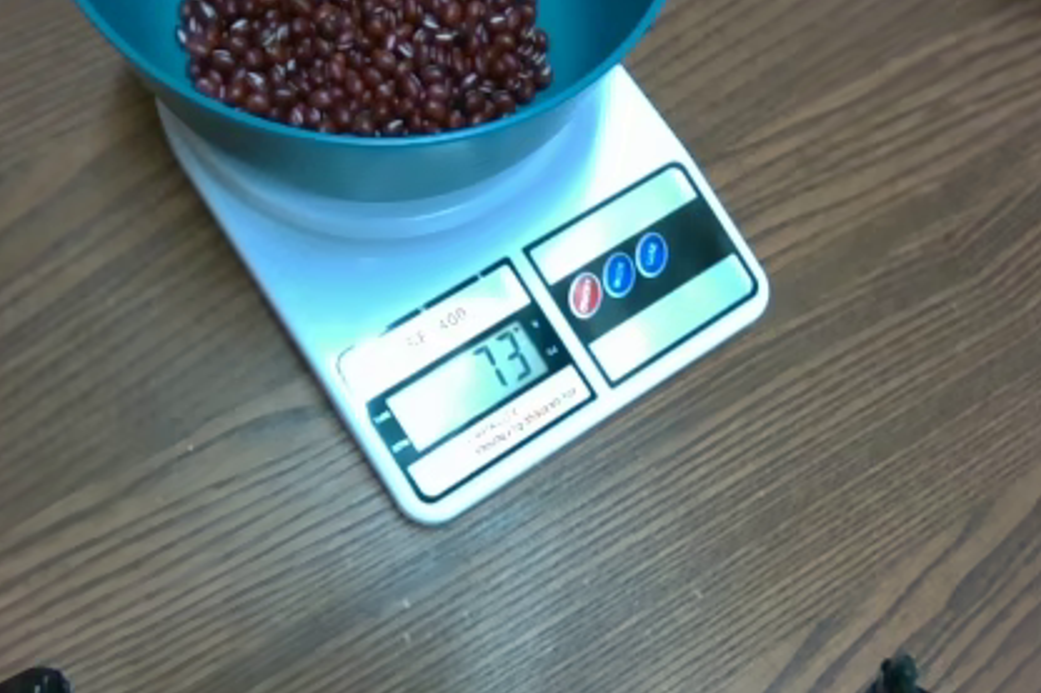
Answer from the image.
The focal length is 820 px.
Would the display @ (501, 366) go between two walls 10 mm apart? Reply YES or NO. -> NO
In terms of depth, which comes first from the camera: the white scale or the blue bowl? Answer in a sentence. -> Checking the white scale against the blue bowl, the one with less depth is the blue bowl.
Give an estimate of the overall length of the display @ (501, 366). (in millimetres) Answer in a sentence. -> The actual length of the display @ (501, 366) is close to 50 mm.
What's the straight distance from the blue bowl @ (329, 168) over to the display @ (501, 366) (millimetres)? Answer in a sentence. -> The vector from the blue bowl @ (329, 168) to the display @ (501, 366) has a length of 87 mm.
how far away is the display @ (501, 366) from the camera in this shot
(in millimetres) Answer in a sentence. -> From the lens, the display @ (501, 366) is about 266 mm away.
